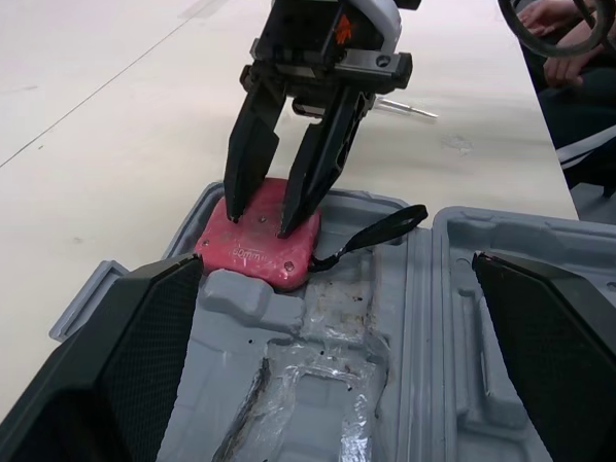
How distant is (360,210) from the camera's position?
8.53 inches

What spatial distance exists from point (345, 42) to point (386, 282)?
4.29 inches

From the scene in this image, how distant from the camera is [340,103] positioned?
183mm

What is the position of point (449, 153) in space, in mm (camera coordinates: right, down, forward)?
(104, -57, 299)

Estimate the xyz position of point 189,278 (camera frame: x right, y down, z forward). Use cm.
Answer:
(-2.7, 1.1, 9.2)

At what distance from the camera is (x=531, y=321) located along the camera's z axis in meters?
0.078

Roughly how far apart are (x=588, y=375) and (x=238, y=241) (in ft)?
0.518

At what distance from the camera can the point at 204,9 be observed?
531 mm

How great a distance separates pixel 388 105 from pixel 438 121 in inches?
1.76

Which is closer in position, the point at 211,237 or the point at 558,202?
the point at 211,237

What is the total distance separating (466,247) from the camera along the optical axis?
0.213 metres

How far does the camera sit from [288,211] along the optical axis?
0.188 meters

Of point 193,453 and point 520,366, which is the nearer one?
point 520,366

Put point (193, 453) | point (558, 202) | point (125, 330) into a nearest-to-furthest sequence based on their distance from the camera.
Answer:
point (125, 330) < point (193, 453) < point (558, 202)

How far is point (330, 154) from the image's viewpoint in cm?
18.5

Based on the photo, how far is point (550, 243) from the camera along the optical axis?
0.666ft

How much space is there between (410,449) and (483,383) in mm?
42
